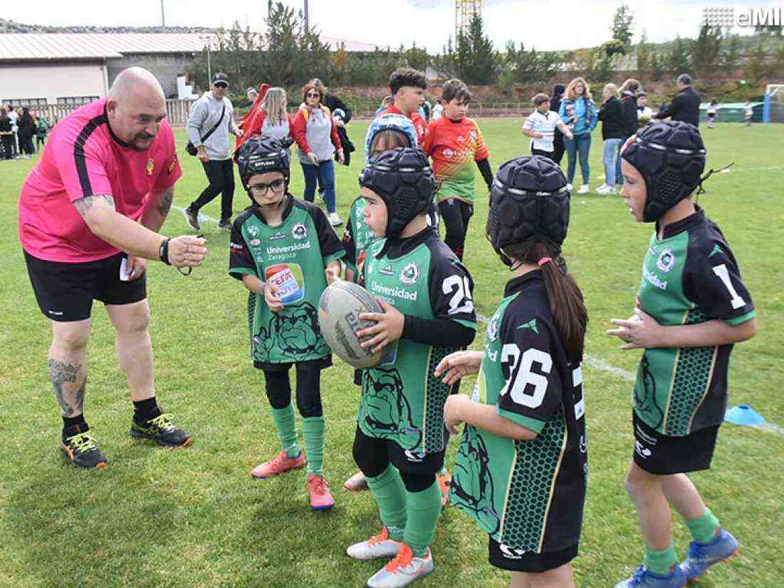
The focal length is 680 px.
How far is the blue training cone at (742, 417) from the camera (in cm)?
505.1
